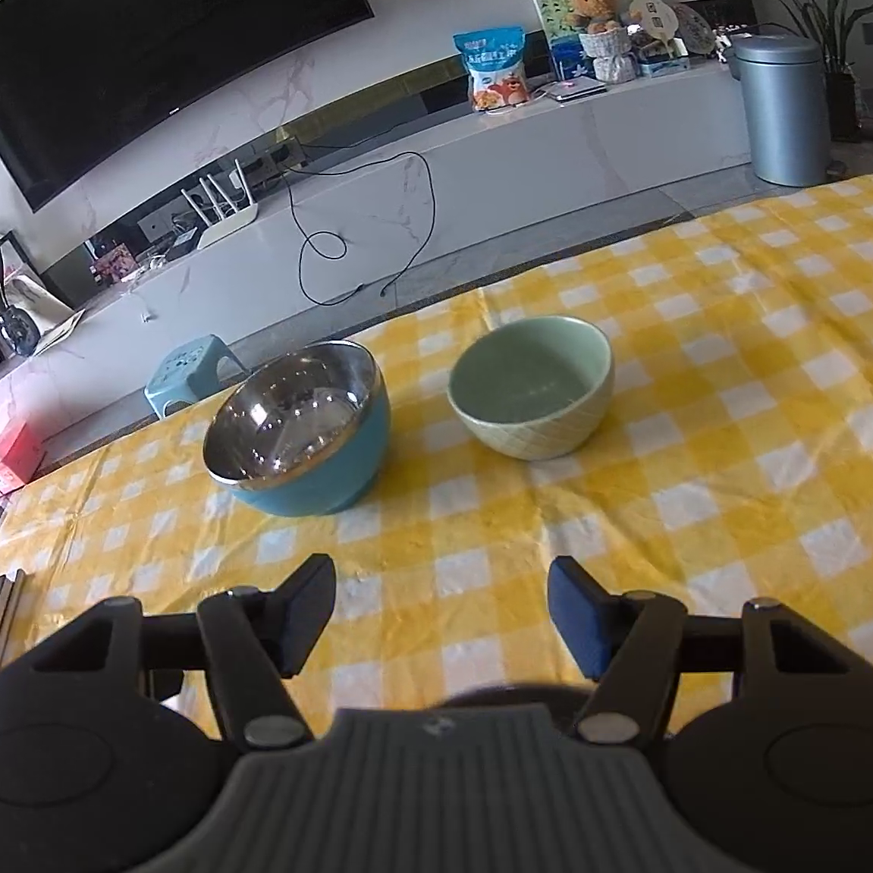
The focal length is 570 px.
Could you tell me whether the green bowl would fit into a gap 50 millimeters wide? nope
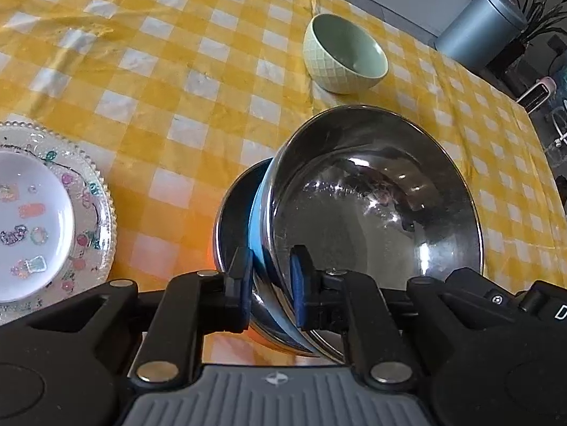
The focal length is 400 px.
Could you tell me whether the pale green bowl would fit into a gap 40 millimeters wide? nope
